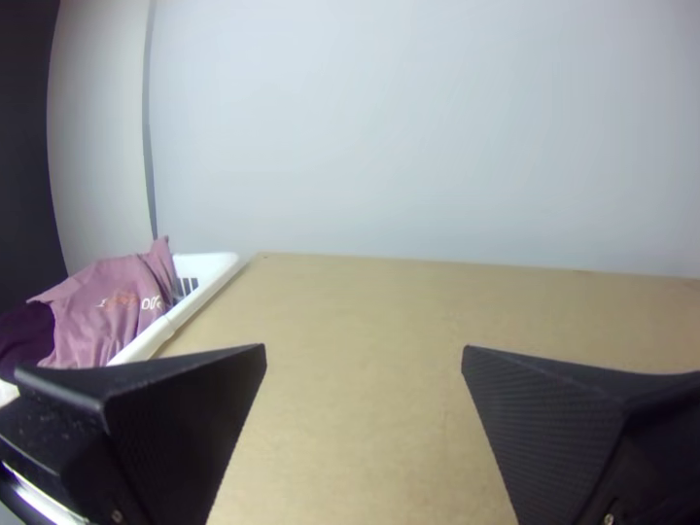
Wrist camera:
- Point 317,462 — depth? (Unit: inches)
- 7 inches
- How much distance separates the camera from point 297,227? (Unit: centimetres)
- 71 centimetres
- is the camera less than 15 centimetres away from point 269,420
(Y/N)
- N
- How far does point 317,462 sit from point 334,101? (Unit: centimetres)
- 60 centimetres
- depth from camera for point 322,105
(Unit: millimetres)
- 602 millimetres
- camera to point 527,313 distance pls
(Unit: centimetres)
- 35 centimetres
